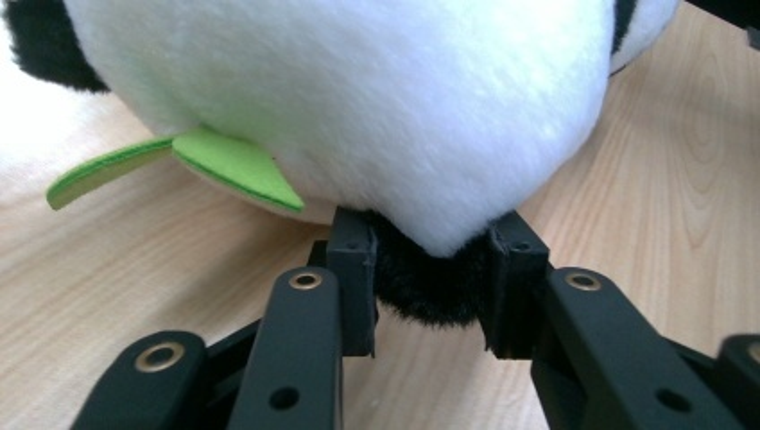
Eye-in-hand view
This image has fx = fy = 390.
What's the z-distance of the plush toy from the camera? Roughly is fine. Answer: approx. 75 mm
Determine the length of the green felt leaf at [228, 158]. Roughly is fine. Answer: approx. 28 mm
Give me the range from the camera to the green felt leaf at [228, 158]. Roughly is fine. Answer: approx. 82 mm
